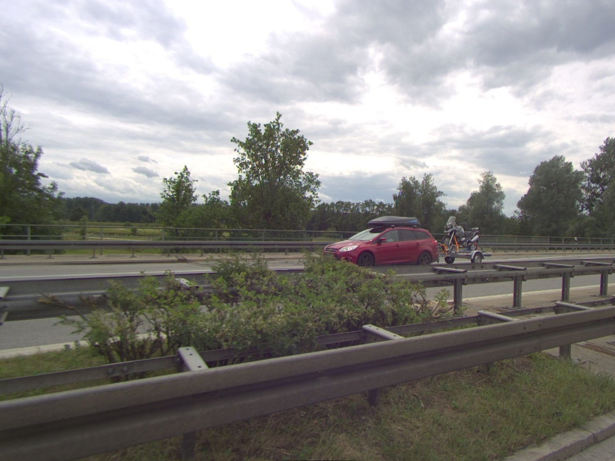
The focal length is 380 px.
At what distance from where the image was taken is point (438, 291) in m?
3.65

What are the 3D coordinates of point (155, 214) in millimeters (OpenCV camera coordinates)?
(-20202, -2083, 51112)

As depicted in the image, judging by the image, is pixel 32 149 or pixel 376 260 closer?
pixel 376 260

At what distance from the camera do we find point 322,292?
10.9 feet

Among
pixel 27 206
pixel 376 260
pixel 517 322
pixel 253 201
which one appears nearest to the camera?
pixel 517 322

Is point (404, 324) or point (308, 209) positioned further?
point (308, 209)

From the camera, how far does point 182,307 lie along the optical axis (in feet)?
9.82

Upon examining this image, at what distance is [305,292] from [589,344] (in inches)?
152

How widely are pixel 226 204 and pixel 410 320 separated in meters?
36.1

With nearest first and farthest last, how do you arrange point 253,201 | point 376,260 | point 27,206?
1. point 376,260
2. point 27,206
3. point 253,201

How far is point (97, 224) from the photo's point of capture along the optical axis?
15.5 metres

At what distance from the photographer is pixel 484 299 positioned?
255 inches

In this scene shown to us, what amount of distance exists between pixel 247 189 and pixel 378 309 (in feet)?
109

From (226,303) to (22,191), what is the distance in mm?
33275

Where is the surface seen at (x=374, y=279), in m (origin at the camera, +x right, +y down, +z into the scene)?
(0.72, 0.51, 4.03)

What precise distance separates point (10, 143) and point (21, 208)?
16.2ft

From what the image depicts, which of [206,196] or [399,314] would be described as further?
[206,196]

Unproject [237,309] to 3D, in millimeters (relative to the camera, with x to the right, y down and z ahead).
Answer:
(-521, 565, 2852)

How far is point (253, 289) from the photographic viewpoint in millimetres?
3276

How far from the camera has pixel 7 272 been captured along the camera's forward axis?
33.2 ft

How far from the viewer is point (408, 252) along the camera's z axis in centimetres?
1298

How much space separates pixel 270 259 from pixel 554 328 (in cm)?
1341

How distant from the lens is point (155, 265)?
12910mm
